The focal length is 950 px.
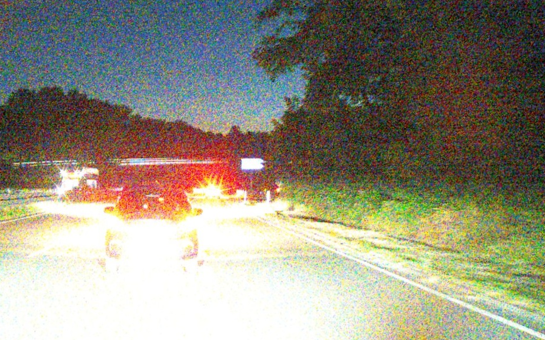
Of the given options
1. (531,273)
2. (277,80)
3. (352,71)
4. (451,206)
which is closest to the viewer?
(531,273)

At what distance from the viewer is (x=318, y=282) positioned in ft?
51.6

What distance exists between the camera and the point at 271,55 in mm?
49384

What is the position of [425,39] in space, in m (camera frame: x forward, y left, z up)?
(26.84, -4.18, 3.44)

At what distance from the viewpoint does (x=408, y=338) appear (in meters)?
9.92

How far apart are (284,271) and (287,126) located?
4538 cm

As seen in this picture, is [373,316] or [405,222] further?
[405,222]

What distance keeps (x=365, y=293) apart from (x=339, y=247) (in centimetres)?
1040

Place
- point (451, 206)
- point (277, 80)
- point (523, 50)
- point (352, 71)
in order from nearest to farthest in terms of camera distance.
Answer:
1. point (523, 50)
2. point (451, 206)
3. point (352, 71)
4. point (277, 80)

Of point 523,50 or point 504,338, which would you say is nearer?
point 504,338

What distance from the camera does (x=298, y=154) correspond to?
6553 cm

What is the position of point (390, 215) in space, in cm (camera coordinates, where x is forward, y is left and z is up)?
(3036, -366, -138)

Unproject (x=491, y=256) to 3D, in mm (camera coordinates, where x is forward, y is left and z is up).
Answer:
(20623, -4566, -1749)

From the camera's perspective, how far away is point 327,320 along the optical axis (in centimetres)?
1124

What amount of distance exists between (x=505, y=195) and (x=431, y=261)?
21.8 feet

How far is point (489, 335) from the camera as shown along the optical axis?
1038 centimetres

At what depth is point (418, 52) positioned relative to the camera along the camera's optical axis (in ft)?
89.7

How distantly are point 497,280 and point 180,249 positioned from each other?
5.00m

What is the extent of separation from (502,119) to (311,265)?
6679mm

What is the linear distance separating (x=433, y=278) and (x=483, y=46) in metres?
10.7

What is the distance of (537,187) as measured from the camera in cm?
2344

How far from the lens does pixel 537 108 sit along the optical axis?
74.2ft

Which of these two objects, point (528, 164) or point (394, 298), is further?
point (528, 164)
